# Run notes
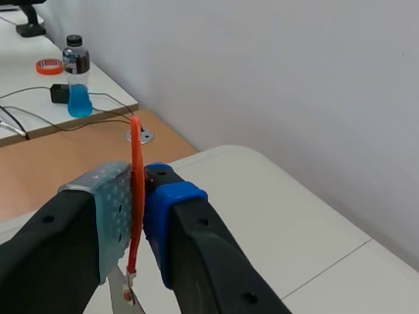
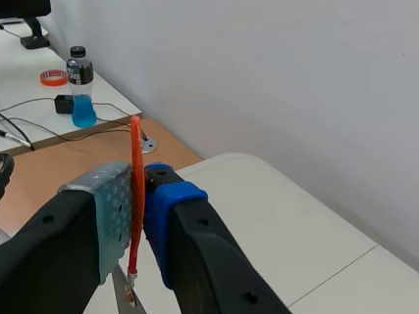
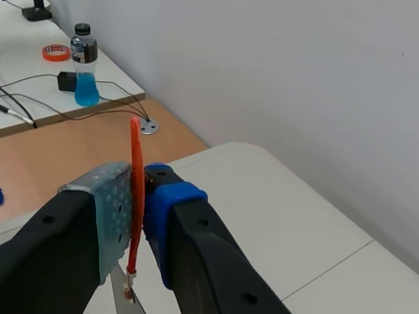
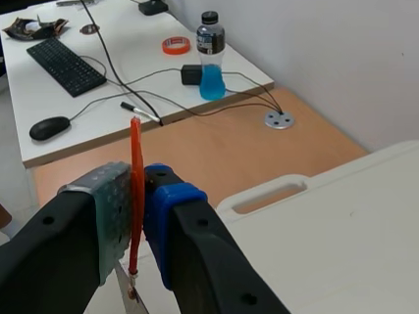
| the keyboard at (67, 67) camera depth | 45.9 in |
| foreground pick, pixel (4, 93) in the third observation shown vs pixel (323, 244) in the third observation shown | pixel (323, 244) in the third observation shown |
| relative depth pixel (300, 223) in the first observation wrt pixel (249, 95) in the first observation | -10.2 in |
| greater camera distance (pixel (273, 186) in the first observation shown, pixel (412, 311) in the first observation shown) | pixel (273, 186) in the first observation shown |
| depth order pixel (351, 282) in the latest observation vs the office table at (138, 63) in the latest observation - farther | the office table at (138, 63) in the latest observation |
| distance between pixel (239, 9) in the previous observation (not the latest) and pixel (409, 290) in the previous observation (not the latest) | 23.0 in |
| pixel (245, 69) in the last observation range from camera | 44.5 in |
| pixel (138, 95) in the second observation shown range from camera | 46.2 in |
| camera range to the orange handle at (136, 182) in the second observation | 4.7 in |
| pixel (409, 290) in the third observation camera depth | 20.2 in |
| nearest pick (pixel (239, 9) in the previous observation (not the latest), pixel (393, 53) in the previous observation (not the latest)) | pixel (393, 53) in the previous observation (not the latest) |
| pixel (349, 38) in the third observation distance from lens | 25.0 in |
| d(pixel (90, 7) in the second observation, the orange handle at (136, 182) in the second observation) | 50.2 in |
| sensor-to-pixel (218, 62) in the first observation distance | 33.8 in |
